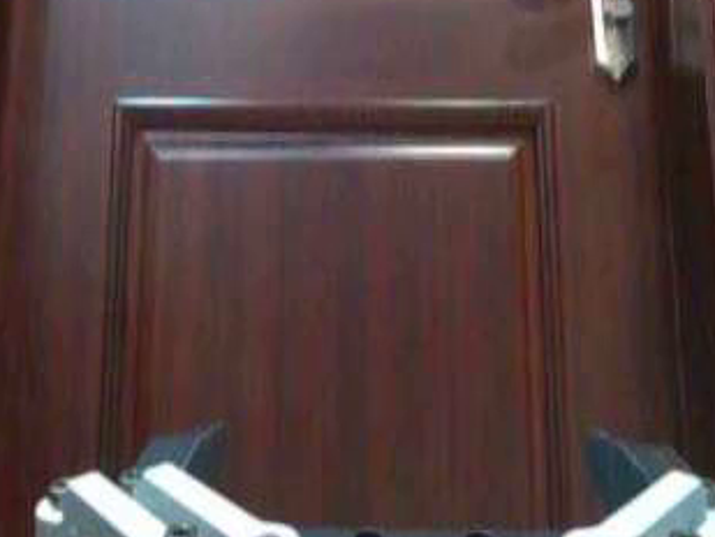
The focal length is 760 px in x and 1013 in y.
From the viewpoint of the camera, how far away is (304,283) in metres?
0.75

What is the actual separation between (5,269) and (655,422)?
64.4cm

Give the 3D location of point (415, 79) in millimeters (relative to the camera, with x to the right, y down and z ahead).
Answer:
(61, -150, 784)

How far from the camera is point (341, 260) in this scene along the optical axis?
2.484 feet

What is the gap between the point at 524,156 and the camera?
0.78 metres

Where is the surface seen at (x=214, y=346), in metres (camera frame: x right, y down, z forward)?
(-0.140, 0.055, 0.742)

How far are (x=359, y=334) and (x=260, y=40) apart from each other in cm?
25.4

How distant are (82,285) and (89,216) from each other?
2.07 inches

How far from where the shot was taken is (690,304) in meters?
0.72

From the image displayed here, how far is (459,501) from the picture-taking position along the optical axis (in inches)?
28.82

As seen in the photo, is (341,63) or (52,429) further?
(341,63)

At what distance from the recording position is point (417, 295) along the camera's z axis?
75.6 cm

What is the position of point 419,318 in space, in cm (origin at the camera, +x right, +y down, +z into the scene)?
(6.2, 3.6, 75.2)

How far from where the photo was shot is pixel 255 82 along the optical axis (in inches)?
30.62

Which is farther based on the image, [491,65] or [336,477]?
[491,65]

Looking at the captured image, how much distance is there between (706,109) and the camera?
2.282ft

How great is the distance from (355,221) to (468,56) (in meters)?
0.18

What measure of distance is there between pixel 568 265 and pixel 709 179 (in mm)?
146

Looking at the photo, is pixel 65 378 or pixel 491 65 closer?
pixel 65 378

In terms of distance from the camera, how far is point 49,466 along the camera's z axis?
72.0cm

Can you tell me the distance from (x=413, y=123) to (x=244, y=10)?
0.659ft
